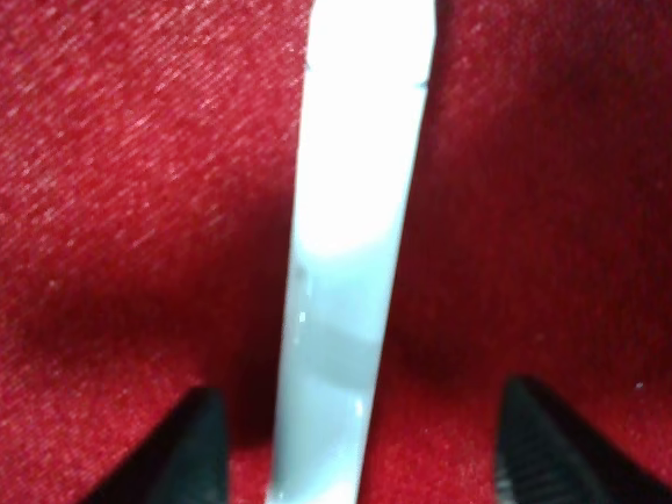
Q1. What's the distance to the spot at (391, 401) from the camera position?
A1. 5.2 in

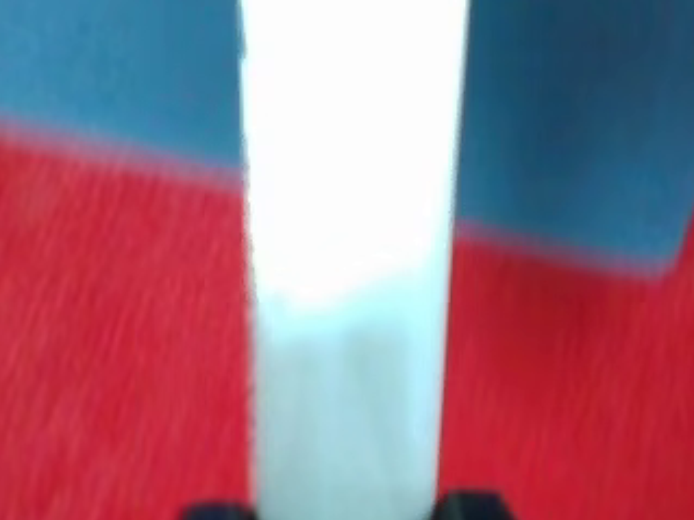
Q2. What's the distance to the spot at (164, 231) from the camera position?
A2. 9.7 in

